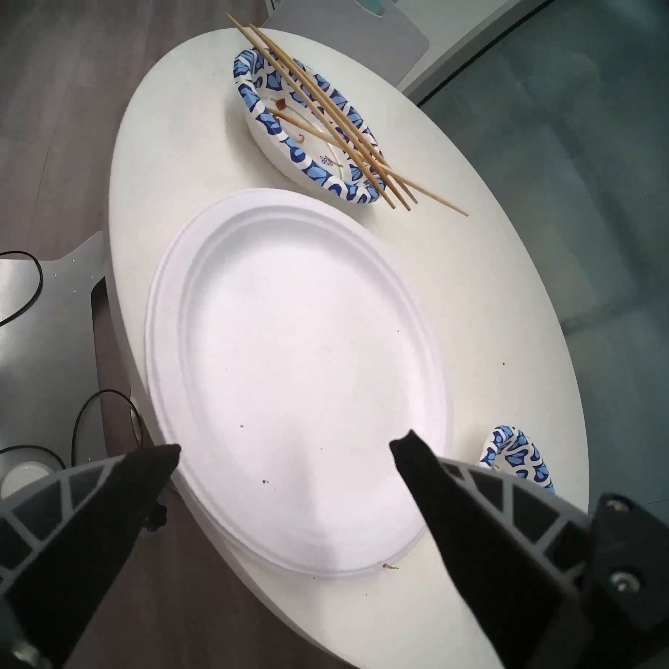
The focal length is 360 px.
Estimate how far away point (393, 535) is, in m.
0.23
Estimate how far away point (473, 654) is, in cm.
26.2
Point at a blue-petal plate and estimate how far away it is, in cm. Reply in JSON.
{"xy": [305, 158], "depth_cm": 26.6}
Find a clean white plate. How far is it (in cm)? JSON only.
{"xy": [292, 353], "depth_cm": 23.9}
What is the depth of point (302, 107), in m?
0.37
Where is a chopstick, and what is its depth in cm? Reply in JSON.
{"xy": [302, 125], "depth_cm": 33.6}
